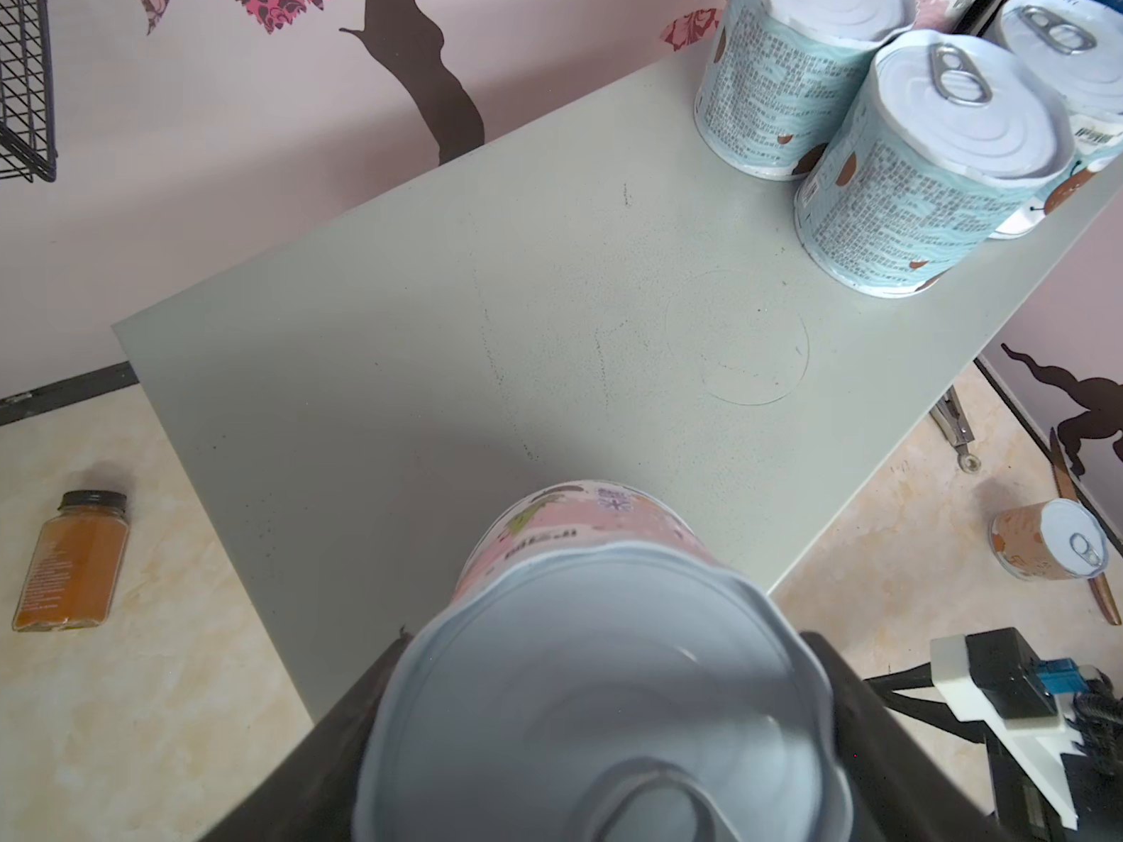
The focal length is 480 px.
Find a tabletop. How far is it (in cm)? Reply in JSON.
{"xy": [500, 286], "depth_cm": 19.1}
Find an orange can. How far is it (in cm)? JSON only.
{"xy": [1046, 539], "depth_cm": 49.2}
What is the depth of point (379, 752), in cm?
6.6
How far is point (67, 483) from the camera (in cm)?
46.0
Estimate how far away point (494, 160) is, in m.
0.216
